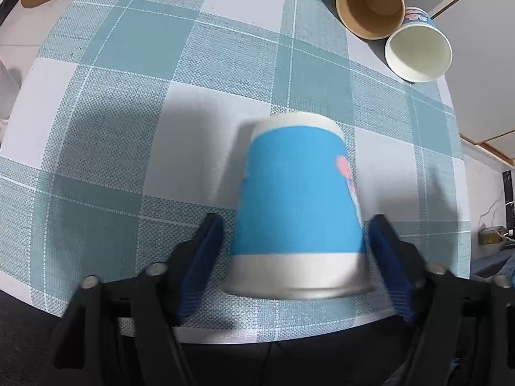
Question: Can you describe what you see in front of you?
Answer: I see a table covered with a teal and white checked cloth, with an upside-down blue and white cup between my two dark gripper fingers. More cups lie near the top edge of the table, one of them brown inside and another pale. A light floor shows beyond the table's edges.

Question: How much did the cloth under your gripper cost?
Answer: I can't tell what the cloth cost from a photo.

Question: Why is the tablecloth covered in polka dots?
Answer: It isn't; it has a checked pattern.

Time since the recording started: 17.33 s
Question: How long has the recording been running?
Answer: The recording has been running for 17.33 seconds.

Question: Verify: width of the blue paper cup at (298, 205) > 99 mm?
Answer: No.

